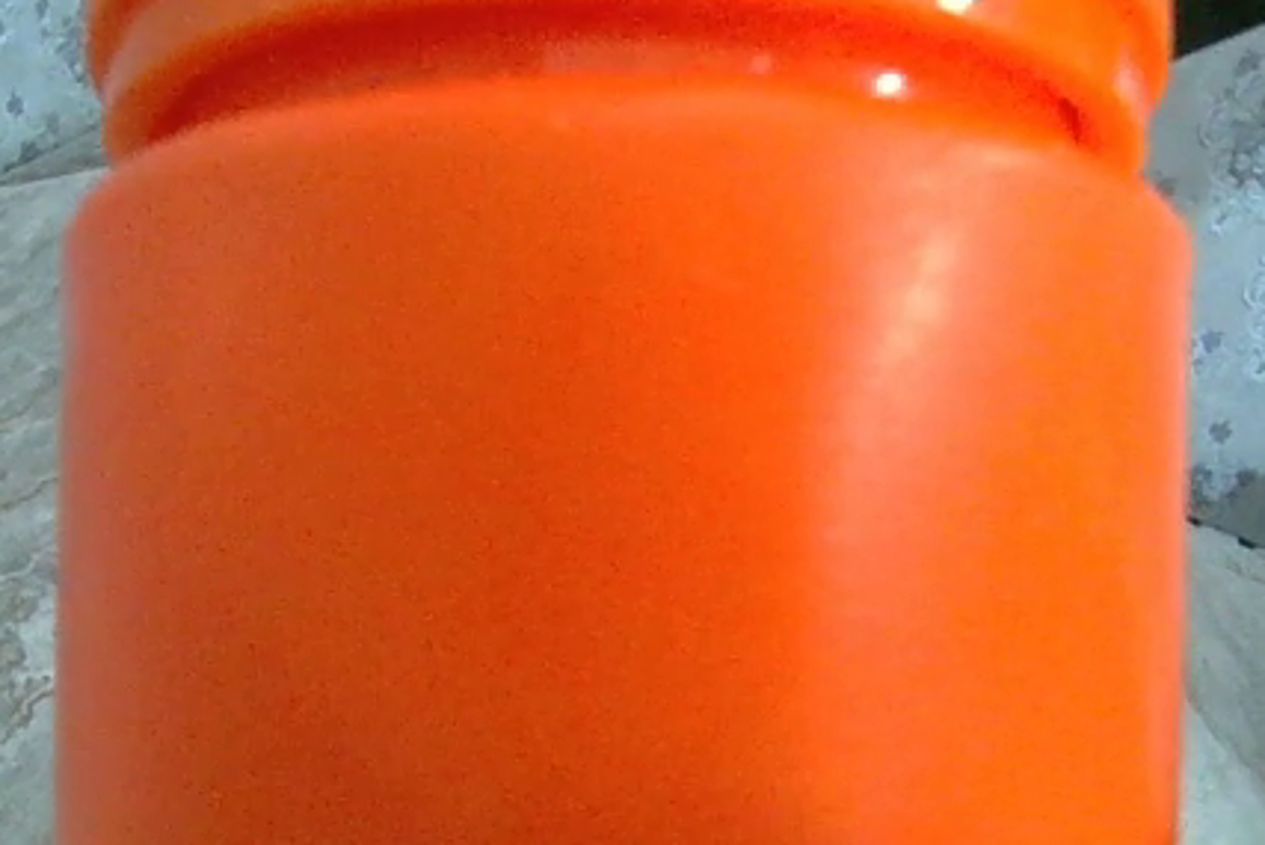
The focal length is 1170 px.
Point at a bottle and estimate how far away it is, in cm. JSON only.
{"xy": [620, 668], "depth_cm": 4.6}
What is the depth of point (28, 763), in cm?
37.3
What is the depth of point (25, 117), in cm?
64.2
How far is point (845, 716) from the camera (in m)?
0.047
